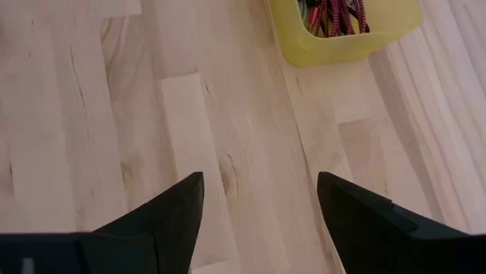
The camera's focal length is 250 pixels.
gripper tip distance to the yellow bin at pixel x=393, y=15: 25.2 cm
